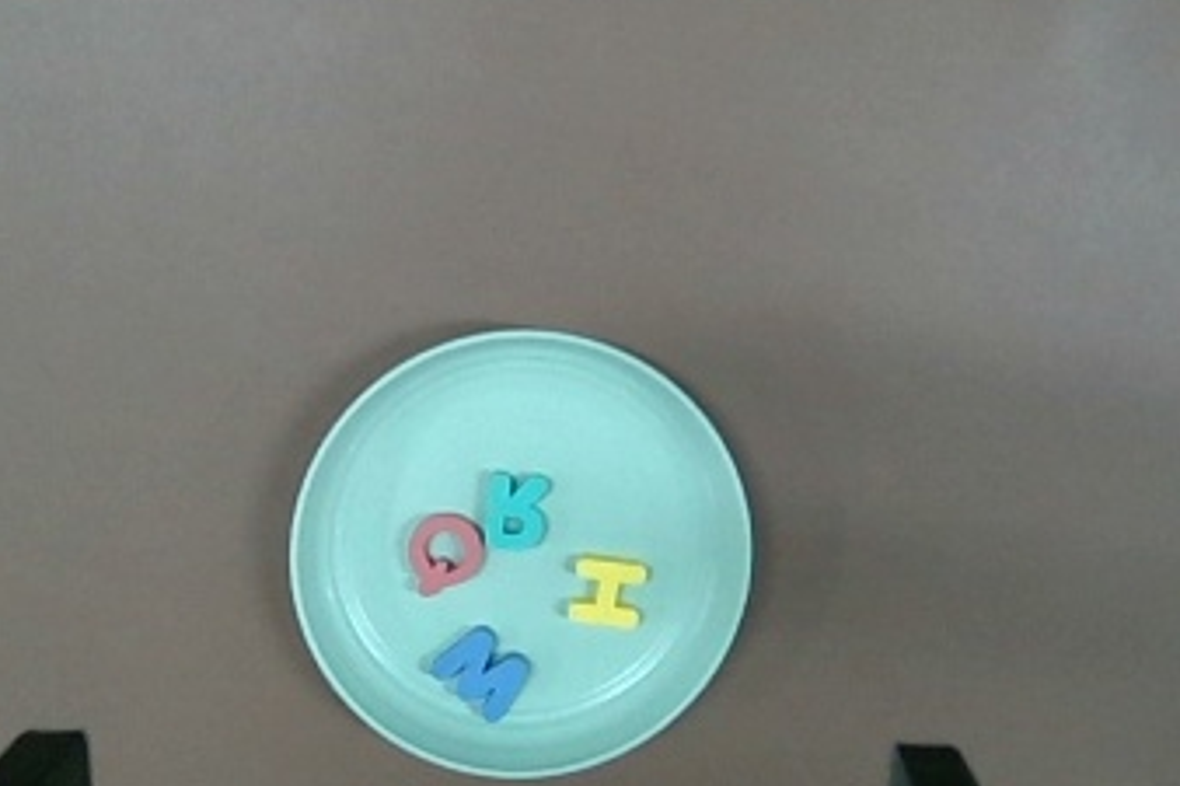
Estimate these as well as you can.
For the plate seen at [518, 536], the width is twenty centimetres.
